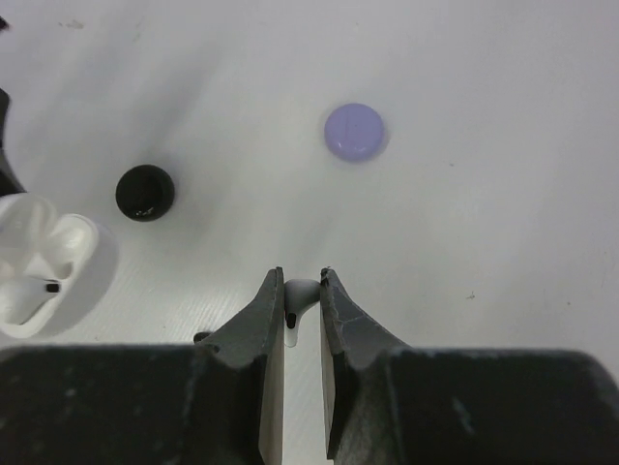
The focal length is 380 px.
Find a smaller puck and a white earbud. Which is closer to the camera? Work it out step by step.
Smaller puck: at (145, 189), depth ≈ 30.8 cm
White earbud: at (24, 294), depth ≈ 12.3 cm
Compare the depths: 12.3 < 30.8
Closer: white earbud
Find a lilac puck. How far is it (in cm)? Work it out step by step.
Pixel: (353, 128)
Edge pixels: (324, 132), (384, 132)
Apparent size = 384 − 324 = 60 px
Actual size ≈ 4.9 cm
Depth = focal length × actual size ÷ apparent size = 380 × 4.9 ÷ 60 = 31.0 cm
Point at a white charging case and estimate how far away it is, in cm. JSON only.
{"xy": [45, 246], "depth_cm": 13.3}
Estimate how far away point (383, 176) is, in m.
0.314
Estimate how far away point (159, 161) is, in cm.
33.4
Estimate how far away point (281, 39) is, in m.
0.351
